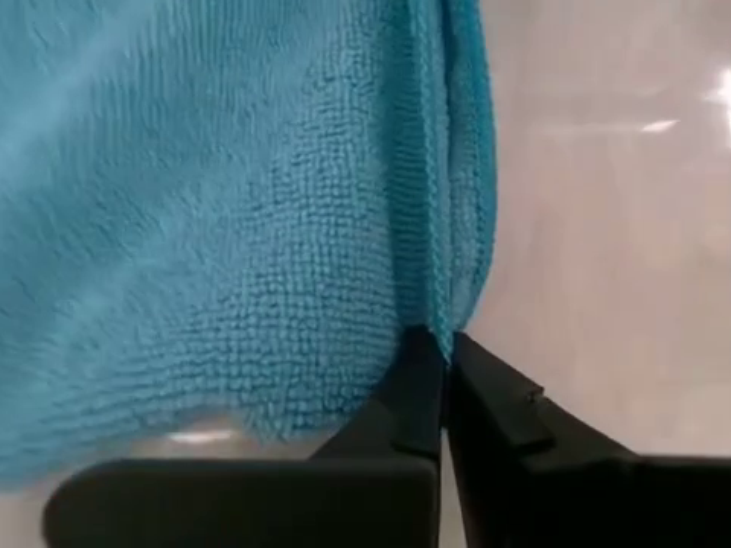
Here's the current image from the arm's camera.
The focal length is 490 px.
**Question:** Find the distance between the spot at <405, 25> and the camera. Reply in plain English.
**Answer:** Measured from the camera, the spot at <405, 25> is 11.3 centimeters away.

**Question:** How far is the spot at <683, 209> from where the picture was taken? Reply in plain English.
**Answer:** The camera's distance to the spot at <683, 209> comes out to 11.9 centimeters.

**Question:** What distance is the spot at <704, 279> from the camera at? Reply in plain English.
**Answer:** From where the picture was taken, the spot at <704, 279> is about 11.6 centimeters away.

